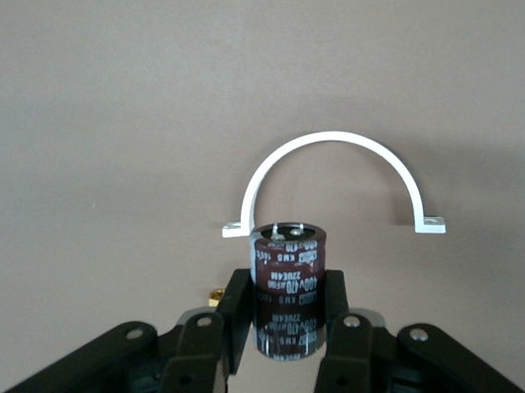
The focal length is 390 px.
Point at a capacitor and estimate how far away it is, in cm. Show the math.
Position in the image: (286, 249)
Opposite edges: (288, 223), (288, 359)
Span in pixels = 359 - 223 = 136 px
Physical span ≈ 5.1 cm
Distance from the camera = focal length * physical span / span in pixels = 390 * 5.1 / 136 = 14.6 cm
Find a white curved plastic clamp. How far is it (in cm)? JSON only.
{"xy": [423, 224], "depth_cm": 33.0}
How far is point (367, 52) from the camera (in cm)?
34.1
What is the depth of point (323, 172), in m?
0.358
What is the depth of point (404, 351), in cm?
10.6
